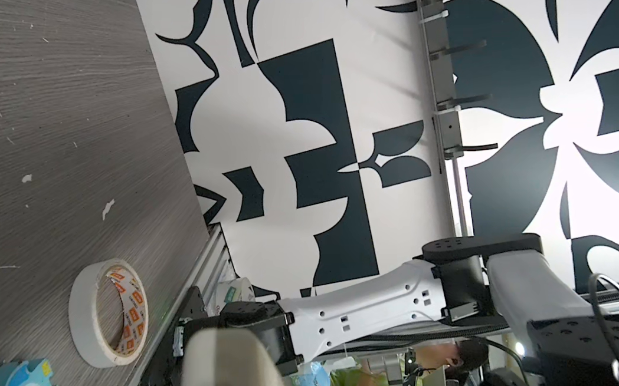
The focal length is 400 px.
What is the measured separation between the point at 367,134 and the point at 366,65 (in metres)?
0.11

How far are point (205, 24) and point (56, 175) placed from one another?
1.422 ft

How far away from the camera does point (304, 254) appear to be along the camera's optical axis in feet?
2.59

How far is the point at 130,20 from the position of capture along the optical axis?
0.56 metres

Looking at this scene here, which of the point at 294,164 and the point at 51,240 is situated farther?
the point at 294,164

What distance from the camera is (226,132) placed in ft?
2.37

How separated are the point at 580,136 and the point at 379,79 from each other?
334 millimetres

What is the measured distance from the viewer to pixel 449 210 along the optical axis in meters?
0.76

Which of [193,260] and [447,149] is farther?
[447,149]

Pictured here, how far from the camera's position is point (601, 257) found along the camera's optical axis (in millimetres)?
792

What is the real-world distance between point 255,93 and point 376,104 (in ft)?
0.69

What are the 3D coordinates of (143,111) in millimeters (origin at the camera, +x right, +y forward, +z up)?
(-239, 536, 110)

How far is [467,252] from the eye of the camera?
19.62 inches

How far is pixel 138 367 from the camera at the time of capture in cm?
39.1

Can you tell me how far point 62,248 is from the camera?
0.32 metres

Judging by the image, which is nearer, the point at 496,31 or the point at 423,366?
the point at 496,31

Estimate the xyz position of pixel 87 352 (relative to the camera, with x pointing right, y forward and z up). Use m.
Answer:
(-0.189, 0.306, -0.128)
